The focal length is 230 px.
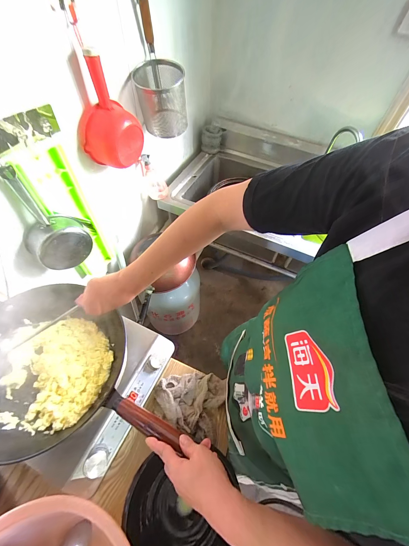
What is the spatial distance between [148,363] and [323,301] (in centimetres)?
49.0

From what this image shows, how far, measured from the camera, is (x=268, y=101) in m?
1.05

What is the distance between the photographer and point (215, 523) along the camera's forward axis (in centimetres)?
28.6

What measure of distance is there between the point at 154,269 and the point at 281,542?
1.258 feet

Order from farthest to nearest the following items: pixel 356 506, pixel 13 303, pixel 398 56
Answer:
pixel 398 56 > pixel 13 303 > pixel 356 506

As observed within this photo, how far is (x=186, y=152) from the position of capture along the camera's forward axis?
1.22 metres

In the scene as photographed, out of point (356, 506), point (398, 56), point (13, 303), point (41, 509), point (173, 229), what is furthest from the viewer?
point (398, 56)

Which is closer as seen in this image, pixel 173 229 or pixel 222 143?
pixel 173 229

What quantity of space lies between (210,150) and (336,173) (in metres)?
1.15

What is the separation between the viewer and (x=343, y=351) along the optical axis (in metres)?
0.20

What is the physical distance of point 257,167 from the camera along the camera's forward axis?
1276mm

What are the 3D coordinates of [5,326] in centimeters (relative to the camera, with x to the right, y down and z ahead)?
(-47.9, 12.8, 56.6)

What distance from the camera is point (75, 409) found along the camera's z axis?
491mm

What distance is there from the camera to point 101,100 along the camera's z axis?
22.31 inches

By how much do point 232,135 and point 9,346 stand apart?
1282 millimetres

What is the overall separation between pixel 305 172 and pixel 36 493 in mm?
803

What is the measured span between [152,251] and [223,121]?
3.540ft

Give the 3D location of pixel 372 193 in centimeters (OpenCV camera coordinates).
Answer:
(15.2, -7.2, 19.7)

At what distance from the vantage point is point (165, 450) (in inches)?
14.60

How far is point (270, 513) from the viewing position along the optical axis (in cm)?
28.8

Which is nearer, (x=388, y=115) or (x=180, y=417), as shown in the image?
(x=180, y=417)

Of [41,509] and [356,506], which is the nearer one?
[356,506]

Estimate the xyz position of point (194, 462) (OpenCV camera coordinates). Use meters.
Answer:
(-0.013, 0.264, 0.326)
